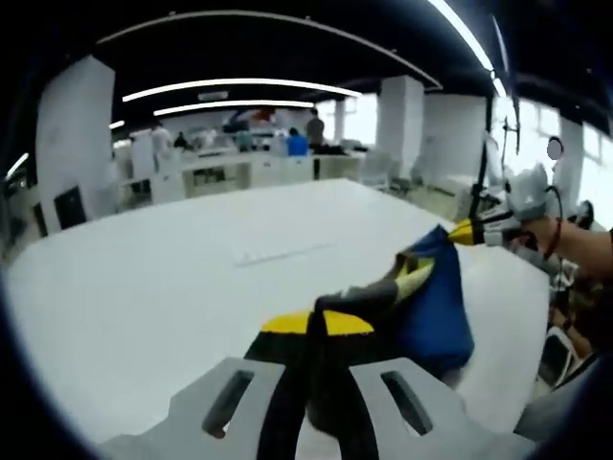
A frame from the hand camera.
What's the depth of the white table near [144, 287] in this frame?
The camera is 30.1 cm from the white table near [144, 287].
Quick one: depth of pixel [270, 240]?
About 51.9 cm from the camera.
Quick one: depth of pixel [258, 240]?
Around 51.7 cm.
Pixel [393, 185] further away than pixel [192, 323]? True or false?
True.
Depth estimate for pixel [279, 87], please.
It's roughly 506.4 cm from the lens.
